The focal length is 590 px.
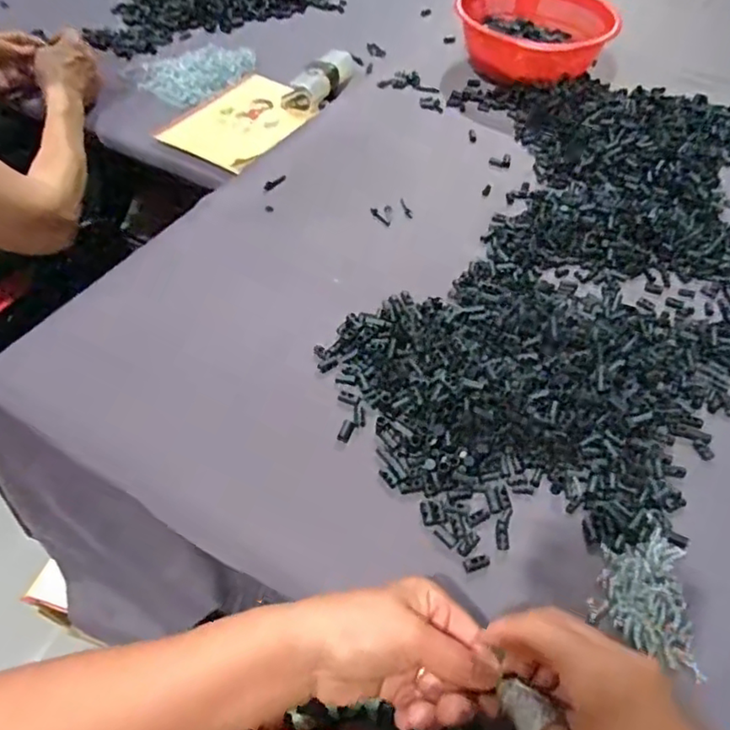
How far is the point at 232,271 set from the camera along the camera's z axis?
61.1cm

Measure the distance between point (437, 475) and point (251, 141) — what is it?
548mm

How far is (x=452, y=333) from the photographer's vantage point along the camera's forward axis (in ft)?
1.788

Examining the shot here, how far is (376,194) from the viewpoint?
72.1 centimetres

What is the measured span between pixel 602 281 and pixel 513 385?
216mm

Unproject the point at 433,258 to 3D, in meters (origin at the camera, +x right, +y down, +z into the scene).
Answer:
(0.076, -0.117, 0.647)

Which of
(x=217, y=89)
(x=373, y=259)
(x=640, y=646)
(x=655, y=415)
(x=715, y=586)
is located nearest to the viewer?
(x=640, y=646)

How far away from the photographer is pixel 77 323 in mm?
578

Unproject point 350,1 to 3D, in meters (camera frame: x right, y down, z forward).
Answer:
(-0.028, -0.708, 1.167)

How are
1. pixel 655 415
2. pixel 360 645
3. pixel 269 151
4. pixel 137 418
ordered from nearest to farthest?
pixel 360 645, pixel 655 415, pixel 137 418, pixel 269 151

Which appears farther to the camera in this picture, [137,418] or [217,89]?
[217,89]

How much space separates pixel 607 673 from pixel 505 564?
173mm

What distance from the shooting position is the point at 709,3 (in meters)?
1.256

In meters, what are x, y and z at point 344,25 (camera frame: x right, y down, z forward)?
(-0.037, -0.616, 1.089)

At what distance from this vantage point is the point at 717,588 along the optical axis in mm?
451

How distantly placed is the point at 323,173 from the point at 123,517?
47.3 centimetres

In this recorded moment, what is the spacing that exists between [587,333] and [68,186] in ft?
2.035

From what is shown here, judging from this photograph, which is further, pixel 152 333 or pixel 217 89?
pixel 217 89

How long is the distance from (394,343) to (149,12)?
89.3 cm

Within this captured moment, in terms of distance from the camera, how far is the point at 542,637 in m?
0.284

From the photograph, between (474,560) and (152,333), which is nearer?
(474,560)

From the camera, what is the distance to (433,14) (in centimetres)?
112.3

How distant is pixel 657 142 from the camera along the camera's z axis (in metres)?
0.754
